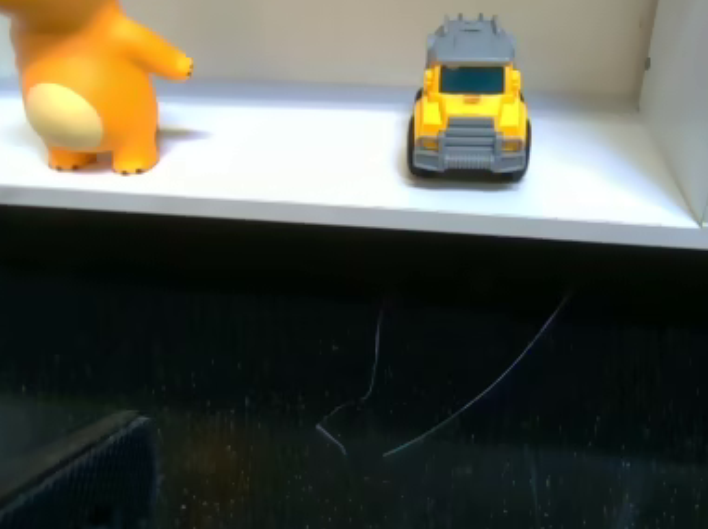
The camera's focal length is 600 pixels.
<question>how wide the yellow toy truck is?</question>
<answer>around 52 mm</answer>
